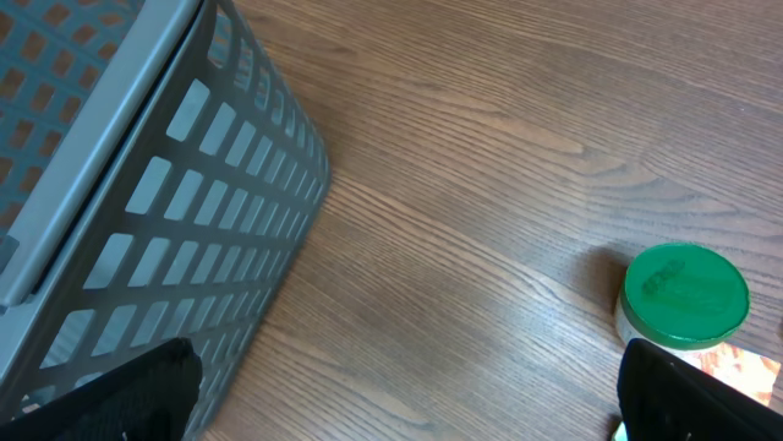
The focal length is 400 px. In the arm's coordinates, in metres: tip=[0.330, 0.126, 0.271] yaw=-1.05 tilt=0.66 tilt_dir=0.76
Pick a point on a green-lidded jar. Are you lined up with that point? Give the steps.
Green-lidded jar: pixel (683, 301)
Going straight down, the gripper lands at: (446, 311)
Gap right in the image ~ 0.153 m
Gap up in the image ~ 0.012 m
Image right, in the arm's axes = (cos(yaw), sin(yaw)) = (cos(-1.05), sin(-1.05)) = (0.498, -0.867)
Image up, in the arm's axes = (-sin(yaw), cos(yaw)) = (0.867, 0.498)
Move = gap right * image right + gap up * image up = 0.153 * (0.498, -0.867) + 0.012 * (0.867, 0.498) = (0.087, -0.127) m
New position = tip + move = (0.330, 0.126) + (0.087, -0.127) = (0.417, -0.001) m
Distance to move = sqrt(0.087**2 + (-0.127)**2) = 0.154 m
Lined up (within 0.02 m)? 0.154 >= 0.02, so no
